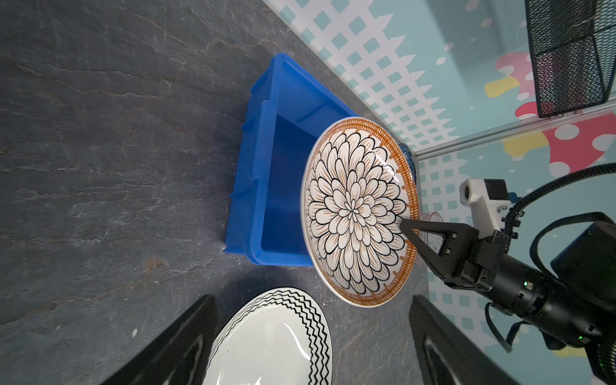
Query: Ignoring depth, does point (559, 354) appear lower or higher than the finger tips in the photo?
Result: lower
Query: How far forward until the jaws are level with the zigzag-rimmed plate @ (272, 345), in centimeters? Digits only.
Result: 10.6
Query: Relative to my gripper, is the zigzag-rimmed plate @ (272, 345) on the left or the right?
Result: left
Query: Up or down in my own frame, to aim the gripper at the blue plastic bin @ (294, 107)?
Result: up
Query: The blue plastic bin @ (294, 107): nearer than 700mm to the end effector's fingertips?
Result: yes
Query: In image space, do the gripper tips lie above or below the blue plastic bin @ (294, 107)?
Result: below
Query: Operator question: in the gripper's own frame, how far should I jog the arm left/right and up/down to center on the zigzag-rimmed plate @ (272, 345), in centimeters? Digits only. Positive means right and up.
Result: -5.0, -21.8
